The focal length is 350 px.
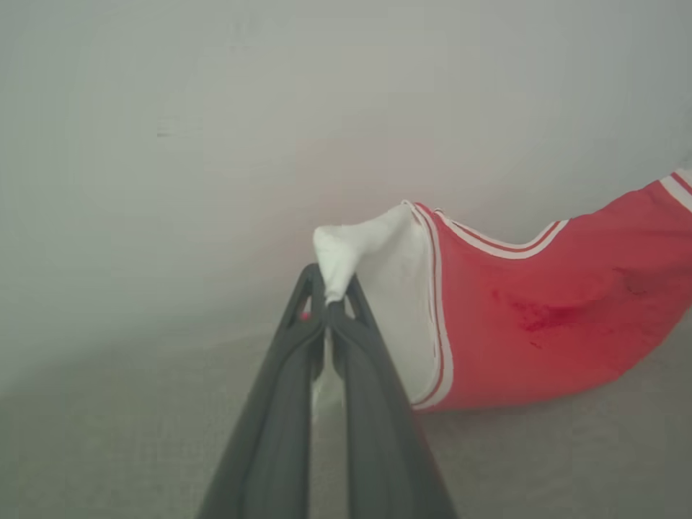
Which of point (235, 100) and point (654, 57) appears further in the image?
point (654, 57)

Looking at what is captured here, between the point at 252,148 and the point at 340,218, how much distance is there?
14.7 cm

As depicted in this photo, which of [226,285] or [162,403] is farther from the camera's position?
[226,285]

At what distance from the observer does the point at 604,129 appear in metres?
0.492

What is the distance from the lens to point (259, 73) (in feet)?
1.189

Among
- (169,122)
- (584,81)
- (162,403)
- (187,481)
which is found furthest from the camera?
(584,81)

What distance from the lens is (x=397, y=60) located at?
38.3 centimetres

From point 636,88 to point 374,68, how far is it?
37.7 centimetres

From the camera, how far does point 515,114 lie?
45.0cm

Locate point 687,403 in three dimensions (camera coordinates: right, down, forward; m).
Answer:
(0.263, 0.111, 0.267)

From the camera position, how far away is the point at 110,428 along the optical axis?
0.273m

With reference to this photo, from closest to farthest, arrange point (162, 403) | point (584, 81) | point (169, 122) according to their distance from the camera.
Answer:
point (162, 403) → point (169, 122) → point (584, 81)

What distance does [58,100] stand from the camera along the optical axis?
0.336 m

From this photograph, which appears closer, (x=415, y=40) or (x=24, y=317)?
(x=415, y=40)

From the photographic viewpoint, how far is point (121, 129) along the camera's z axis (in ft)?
1.196

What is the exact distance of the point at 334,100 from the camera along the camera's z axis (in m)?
0.393

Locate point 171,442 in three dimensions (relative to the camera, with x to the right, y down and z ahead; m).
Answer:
(-0.131, 0.137, 0.261)

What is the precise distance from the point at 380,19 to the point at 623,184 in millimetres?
473

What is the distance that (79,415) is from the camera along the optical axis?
28.4 cm

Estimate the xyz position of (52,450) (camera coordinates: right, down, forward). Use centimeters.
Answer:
(-22.3, 14.6, 25.8)

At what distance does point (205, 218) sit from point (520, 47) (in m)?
0.432

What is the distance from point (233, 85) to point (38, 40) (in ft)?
0.596

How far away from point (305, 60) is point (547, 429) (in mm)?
400
